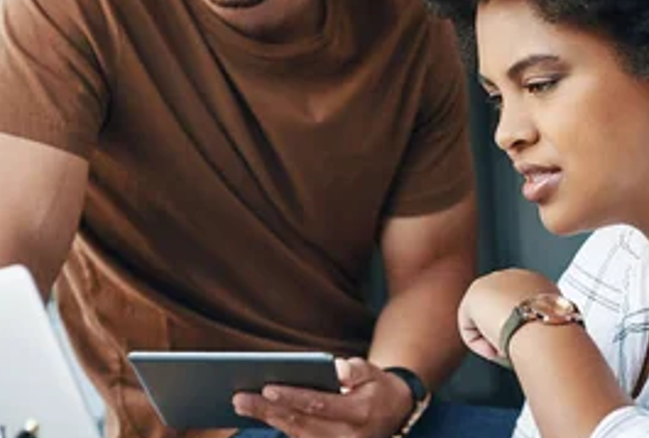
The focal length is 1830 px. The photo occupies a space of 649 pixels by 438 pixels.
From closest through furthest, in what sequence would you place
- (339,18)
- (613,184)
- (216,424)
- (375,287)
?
(613,184) → (216,424) → (339,18) → (375,287)

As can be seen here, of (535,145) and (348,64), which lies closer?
(535,145)

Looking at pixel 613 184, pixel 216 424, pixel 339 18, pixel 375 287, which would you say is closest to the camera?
pixel 613 184

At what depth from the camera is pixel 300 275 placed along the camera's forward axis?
216cm

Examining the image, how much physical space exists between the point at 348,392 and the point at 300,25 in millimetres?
485

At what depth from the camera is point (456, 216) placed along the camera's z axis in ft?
7.48

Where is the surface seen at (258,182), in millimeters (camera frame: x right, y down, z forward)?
(-77, -43, 2137)

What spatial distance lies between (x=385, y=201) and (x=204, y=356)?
26.9 inches

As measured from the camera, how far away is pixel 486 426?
211 centimetres

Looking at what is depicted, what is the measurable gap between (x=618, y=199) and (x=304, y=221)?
0.76m

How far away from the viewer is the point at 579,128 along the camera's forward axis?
1418mm

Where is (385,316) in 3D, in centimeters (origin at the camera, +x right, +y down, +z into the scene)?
(7, 12, 222)

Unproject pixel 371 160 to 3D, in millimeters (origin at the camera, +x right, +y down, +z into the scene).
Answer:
(56, -71, 2190)

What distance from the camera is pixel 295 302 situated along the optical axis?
2.17 m

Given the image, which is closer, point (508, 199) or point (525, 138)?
point (525, 138)

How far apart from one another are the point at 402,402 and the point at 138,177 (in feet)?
1.31

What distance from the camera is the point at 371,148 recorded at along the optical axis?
2.19m

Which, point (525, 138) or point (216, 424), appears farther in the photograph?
point (216, 424)

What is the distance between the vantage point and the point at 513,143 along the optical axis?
1.45m

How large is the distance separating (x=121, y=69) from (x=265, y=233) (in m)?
0.26

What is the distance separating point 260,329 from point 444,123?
36 cm

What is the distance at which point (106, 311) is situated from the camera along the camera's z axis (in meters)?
2.10

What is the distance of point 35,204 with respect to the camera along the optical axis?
6.36 ft
